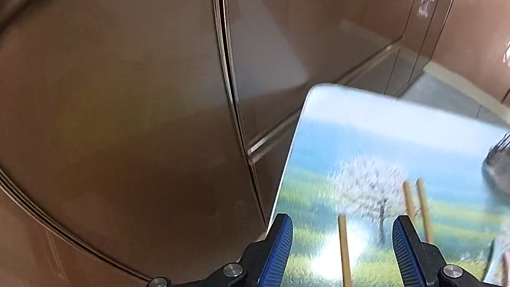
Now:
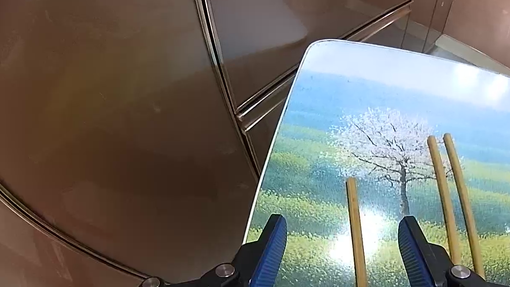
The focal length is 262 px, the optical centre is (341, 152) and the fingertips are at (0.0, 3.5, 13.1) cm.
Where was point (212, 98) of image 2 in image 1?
[225, 130]
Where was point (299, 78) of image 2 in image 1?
[301, 124]
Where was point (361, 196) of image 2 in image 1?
[348, 228]
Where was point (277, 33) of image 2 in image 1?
[282, 75]
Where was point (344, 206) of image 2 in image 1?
[336, 233]
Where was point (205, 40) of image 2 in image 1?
[223, 77]
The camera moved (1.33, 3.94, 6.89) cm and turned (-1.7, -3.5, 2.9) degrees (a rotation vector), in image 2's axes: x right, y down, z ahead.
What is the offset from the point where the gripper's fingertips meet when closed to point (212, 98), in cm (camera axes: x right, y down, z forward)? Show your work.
Same point in image 1: (225, 130)
Lens distortion: too large to triangulate
Depth by eye ≈ 26.4 cm
Right of the camera ≈ -14.5 cm
Down from the camera ≈ -6.1 cm
Offset = (right, down, depth) − fingertips = (-14.5, -6.1, 26.4) − (0.0, 3.5, 13.1) = (-14.5, -9.6, 13.3) cm
Between the fingers? no
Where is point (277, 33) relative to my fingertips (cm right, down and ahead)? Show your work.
Same point in image 1: (282, 75)
Lens distortion: too large to triangulate
Depth by eye ≈ 29.7 cm
Right of the camera ≈ -8.1 cm
Down from the camera ≈ -14.9 cm
Offset = (right, down, depth) − fingertips = (-8.1, -14.9, 29.7) − (0.0, 3.5, 13.1) = (-8.1, -18.4, 16.6) cm
Between the fingers? no
